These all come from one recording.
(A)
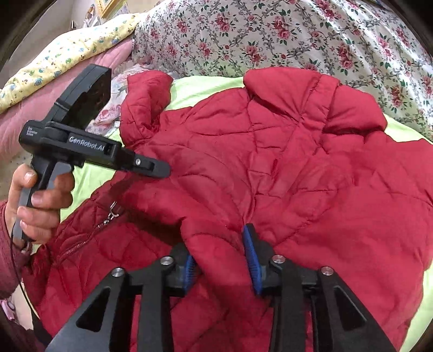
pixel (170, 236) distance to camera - 15.7 cm.
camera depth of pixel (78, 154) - 9.6 cm.
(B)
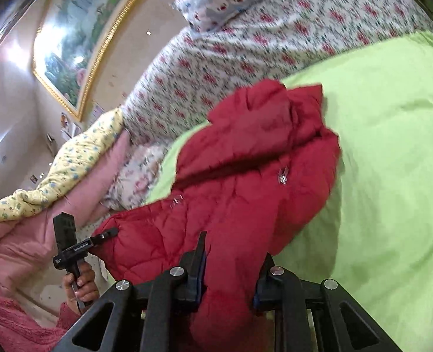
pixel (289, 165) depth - 27.8 cm.
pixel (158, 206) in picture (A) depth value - 13.0 cm.
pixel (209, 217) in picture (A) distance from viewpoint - 12.4 cm.
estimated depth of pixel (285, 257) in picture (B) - 19.7 cm.
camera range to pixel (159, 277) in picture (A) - 6.4 cm.
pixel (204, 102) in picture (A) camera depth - 28.6 cm.
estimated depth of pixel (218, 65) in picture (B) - 56.3 cm.
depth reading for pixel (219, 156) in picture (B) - 38.8 cm.
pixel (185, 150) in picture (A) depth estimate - 17.4 cm.
